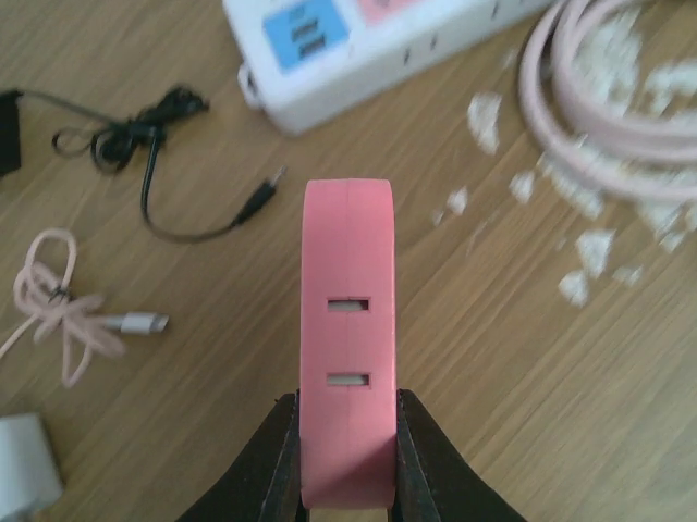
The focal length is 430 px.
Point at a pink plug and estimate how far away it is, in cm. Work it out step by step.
Pixel: (346, 315)
Endpoints: (301, 343), (395, 343)
Apparent size = 395 - 301 = 94 px
Real size: about 1.6 cm
Depth = focal length * real size / apparent size = 430 * 1.6 / 94 = 7.3 cm
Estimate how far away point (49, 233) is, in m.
0.231
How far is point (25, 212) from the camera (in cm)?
25.3
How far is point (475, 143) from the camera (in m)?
0.190
